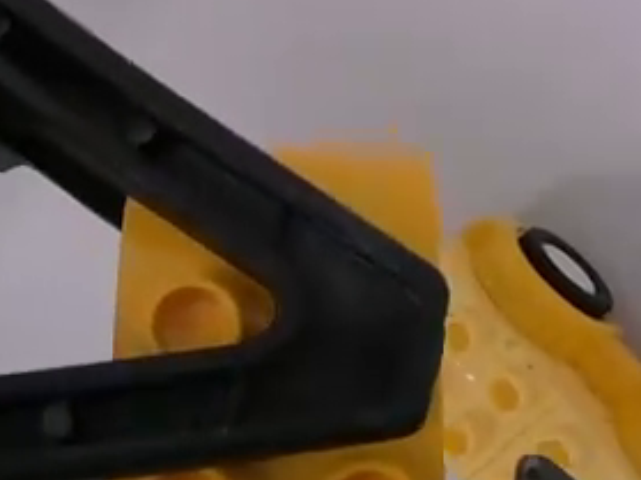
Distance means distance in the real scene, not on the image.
**How far off is the spot at (348, 67) from the spot at (150, 226)? Tell me briefly.**
roughly 18.8cm

**How far off is the spot at (233, 122) from the spot at (327, 95)? Tell me briefly.**
roughly 3.7cm

**How far off is the spot at (607, 304) from the spot at (132, 448)? Tell me briefly.**
roughly 16.5cm

